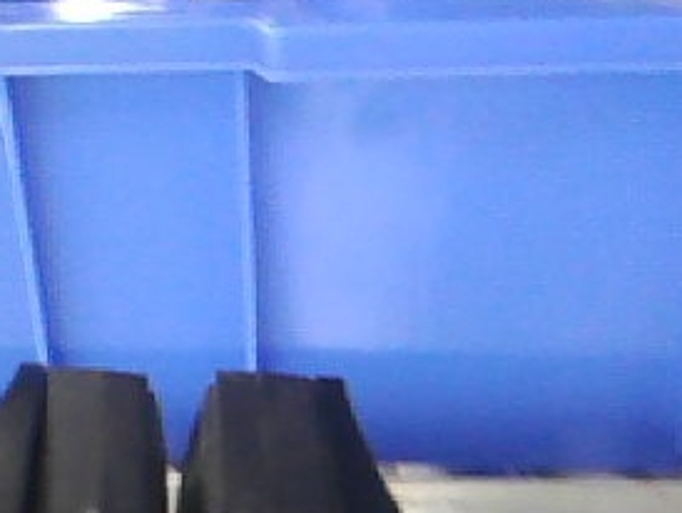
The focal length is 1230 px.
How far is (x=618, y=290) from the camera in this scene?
1.308 feet

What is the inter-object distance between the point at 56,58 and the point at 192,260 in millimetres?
85

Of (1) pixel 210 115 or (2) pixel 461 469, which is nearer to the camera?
(1) pixel 210 115

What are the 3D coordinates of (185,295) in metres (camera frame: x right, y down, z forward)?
(-0.050, 0.013, 0.395)

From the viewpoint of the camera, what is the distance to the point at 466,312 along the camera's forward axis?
15.76 inches

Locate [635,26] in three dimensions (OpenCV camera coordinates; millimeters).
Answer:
(75, -60, 333)

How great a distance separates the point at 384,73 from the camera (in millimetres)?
335

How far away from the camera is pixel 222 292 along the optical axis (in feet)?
1.29

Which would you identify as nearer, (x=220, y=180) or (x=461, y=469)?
(x=220, y=180)

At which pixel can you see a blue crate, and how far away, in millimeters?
[419, 143], 364 millimeters

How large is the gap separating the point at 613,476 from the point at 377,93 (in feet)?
0.55

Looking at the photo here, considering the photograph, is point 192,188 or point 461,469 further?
point 461,469

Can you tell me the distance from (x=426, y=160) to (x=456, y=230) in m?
0.03

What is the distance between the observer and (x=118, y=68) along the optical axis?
1.103 feet

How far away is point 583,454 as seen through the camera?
0.42m

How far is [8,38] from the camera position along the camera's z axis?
1.082 ft

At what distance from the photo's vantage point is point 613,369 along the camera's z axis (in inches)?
16.26
